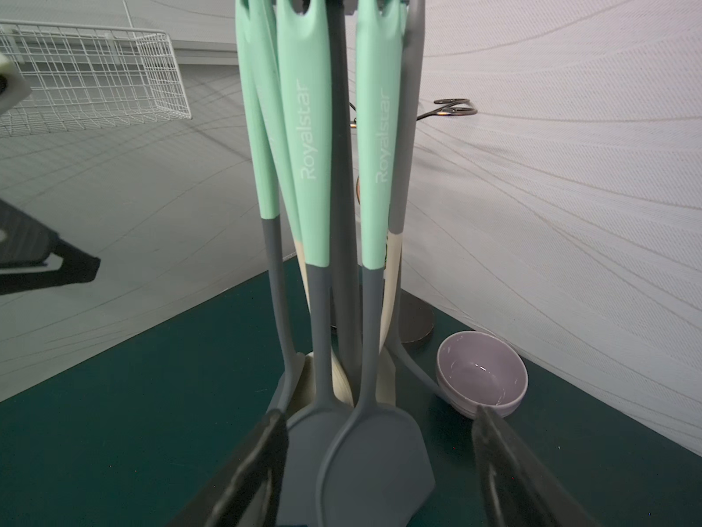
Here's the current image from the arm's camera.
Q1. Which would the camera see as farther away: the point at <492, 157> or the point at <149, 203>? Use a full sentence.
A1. As for the point at <492, 157> and the point at <149, 203>, the farther away is the point at <149, 203>.

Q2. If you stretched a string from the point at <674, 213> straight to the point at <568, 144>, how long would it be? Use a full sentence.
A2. The real-world distance between the point at <674, 213> and the point at <568, 144> is approximately 13.3 centimeters.

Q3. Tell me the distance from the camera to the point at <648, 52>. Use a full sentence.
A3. From where the picture was taken, the point at <648, 52> is about 27.3 centimeters away.

